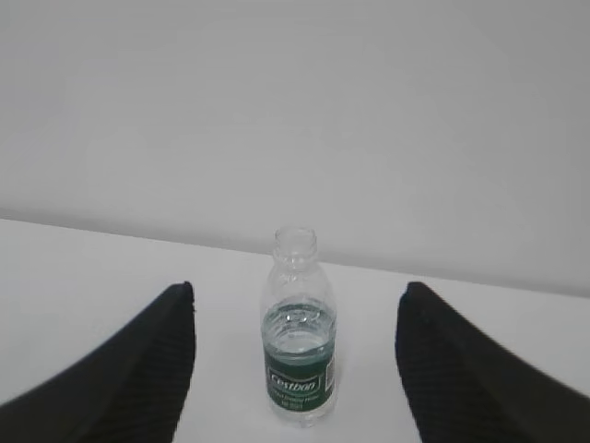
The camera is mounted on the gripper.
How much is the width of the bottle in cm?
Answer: 6 centimetres
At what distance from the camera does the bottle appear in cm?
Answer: 34 centimetres
